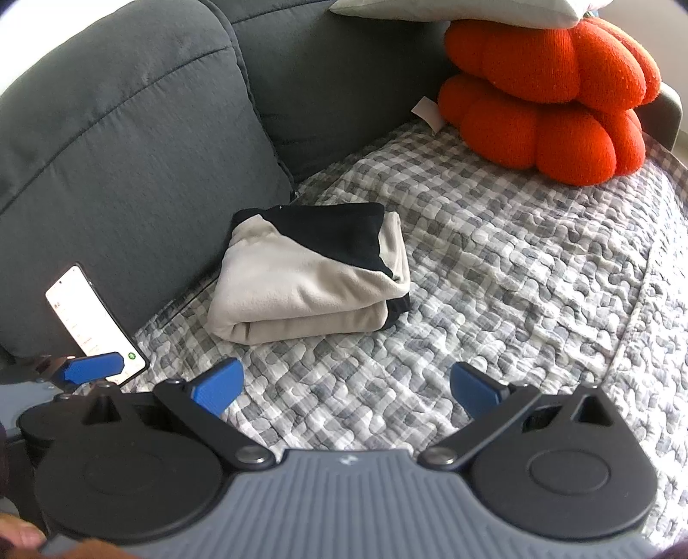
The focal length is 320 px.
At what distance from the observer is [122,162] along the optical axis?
11.71 inches

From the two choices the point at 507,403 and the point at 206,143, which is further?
the point at 206,143

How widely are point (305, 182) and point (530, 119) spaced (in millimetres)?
352

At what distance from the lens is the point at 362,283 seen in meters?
0.257

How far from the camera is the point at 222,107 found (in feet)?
1.151

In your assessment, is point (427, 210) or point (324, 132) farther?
point (324, 132)

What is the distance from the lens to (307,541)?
0.037 meters

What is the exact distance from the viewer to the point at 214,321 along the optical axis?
0.968 feet

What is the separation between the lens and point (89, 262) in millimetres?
307

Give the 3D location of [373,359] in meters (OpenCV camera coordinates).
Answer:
(0.024, 0.065, 0.279)

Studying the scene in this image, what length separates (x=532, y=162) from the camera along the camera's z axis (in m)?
0.352

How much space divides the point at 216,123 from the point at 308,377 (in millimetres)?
329

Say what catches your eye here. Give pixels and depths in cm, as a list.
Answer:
- checked quilt (516, 267): 28.2 cm
- lit phone (97, 320): 31.8 cm

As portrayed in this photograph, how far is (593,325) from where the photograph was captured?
0.232 meters

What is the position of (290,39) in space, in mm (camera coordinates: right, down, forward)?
(-84, -373, 374)

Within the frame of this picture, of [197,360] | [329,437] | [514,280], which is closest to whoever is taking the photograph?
[329,437]

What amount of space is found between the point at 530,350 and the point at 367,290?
154 millimetres

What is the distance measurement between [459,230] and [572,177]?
19.1 cm
